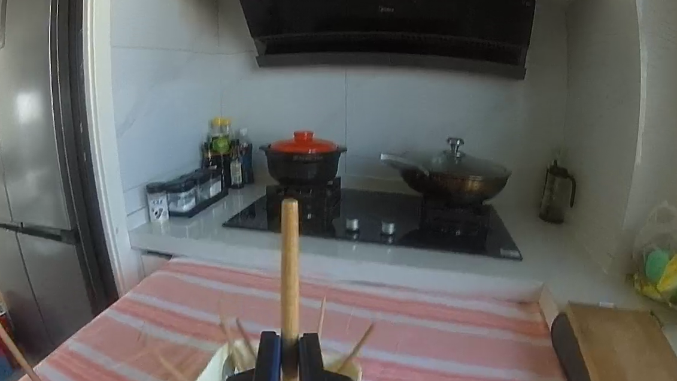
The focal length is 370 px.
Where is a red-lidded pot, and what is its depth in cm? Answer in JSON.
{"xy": [301, 160], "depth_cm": 96.9}
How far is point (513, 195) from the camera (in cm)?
108.8
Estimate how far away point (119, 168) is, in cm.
87.9
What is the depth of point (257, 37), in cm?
106.0
